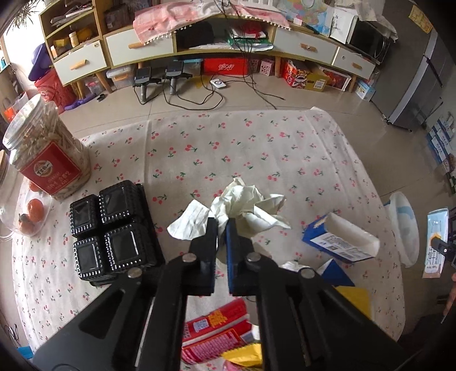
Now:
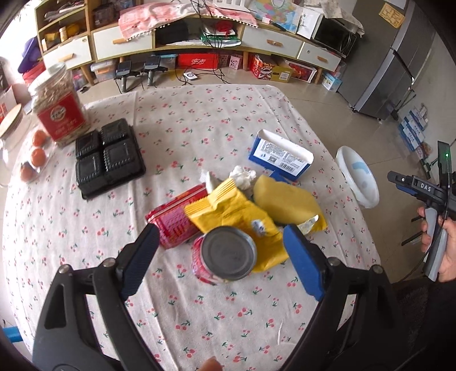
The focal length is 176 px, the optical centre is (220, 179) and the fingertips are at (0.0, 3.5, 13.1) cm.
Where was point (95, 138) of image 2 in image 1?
[92, 212]
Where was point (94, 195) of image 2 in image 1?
[104, 283]
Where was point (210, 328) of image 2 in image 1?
out of view
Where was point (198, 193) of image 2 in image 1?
[239, 324]
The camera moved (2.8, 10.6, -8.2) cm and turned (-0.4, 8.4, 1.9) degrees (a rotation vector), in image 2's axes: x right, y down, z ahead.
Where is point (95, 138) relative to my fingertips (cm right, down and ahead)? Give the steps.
In image 1: (92, 212)
Lens distortion: too large to triangulate
Estimated depth ≈ 22.1 cm
Right of the camera ≈ -19.8 cm
Down from the camera ≈ -6.4 cm
From the fingertips = (right, down, depth) - fingertips = (-19.8, -6.4, 22.1) - (0.0, 3.5, 13.1) = (-19.8, -9.9, 9.0) cm
Between the fingers? no
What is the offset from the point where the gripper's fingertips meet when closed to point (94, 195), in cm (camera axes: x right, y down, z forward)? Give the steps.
In image 1: (104, 283)
Lens distortion: too large to triangulate
Estimated depth ≈ 21.1 cm
Right of the camera ≈ -18.7 cm
Down from the camera ≈ 2.3 cm
From the fingertips = (right, down, depth) - fingertips = (-18.7, 2.3, 21.1) - (0.0, 3.5, 13.1) = (-18.7, -1.2, 8.0) cm
Between the fingers? no
